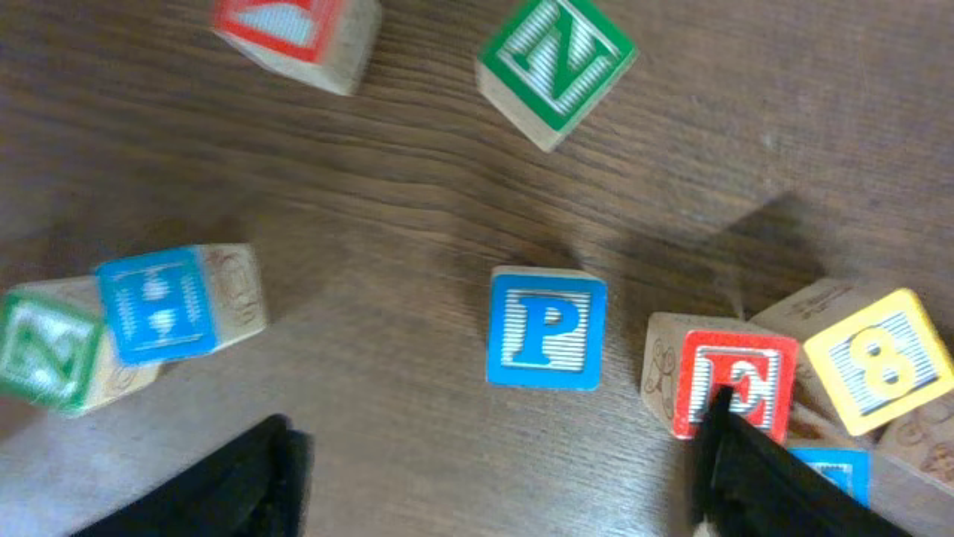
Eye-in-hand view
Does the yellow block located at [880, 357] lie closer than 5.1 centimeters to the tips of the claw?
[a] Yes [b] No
b
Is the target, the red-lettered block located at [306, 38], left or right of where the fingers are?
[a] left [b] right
a
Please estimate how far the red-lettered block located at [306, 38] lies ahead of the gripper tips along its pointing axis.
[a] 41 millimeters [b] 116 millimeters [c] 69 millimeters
c
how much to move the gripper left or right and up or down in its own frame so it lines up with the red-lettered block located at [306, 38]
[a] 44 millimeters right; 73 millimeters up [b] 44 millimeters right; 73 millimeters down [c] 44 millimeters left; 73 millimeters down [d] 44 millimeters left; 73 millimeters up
d
